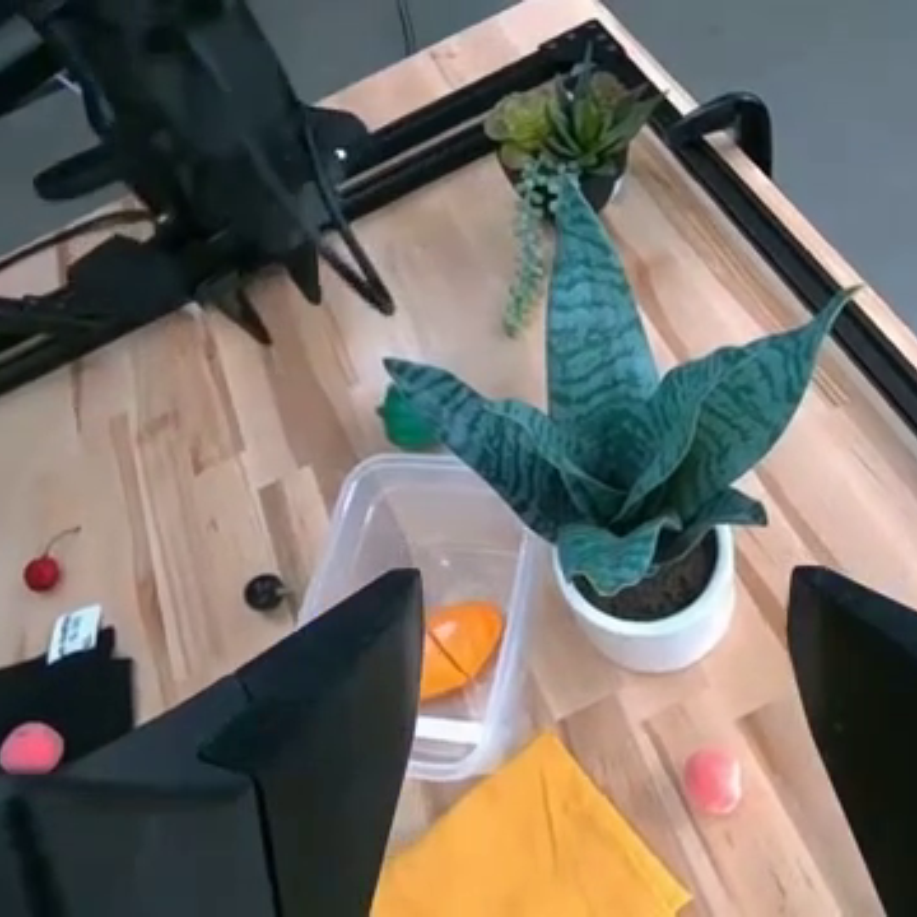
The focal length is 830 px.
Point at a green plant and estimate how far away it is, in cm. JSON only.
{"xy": [706, 419], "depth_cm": 33.6}
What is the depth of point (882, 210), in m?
1.688
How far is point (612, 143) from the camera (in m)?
0.581
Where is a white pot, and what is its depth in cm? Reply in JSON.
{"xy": [666, 645], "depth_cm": 43.3}
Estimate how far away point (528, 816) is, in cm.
44.0
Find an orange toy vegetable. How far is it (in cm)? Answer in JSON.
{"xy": [467, 622], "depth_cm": 48.8}
